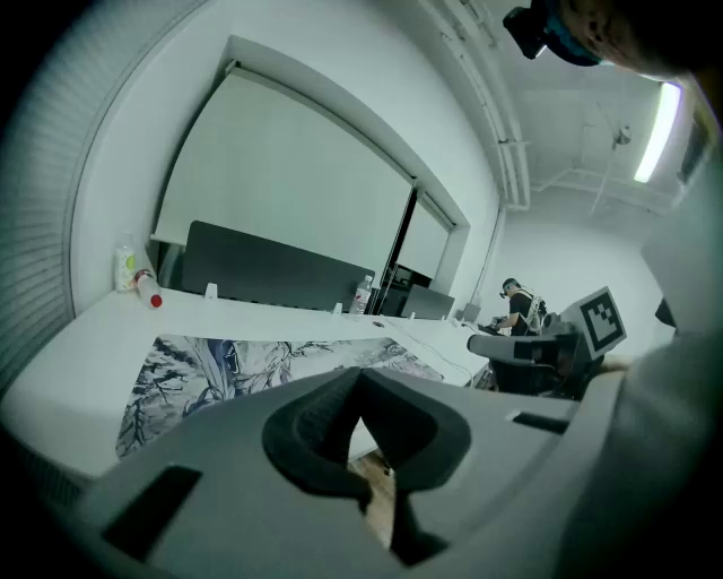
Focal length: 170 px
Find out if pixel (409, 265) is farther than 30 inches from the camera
Yes
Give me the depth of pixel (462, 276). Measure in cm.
Its depth is about 186.3 centimetres.
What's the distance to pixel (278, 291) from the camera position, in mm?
That's 629 millimetres.
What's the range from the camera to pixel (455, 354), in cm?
Somewhere near 79.8 centimetres.
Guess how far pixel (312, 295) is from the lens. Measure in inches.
Pixel (312, 295) sits about 28.4 inches away.
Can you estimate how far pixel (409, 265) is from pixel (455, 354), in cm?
My estimate is 86.6 centimetres.
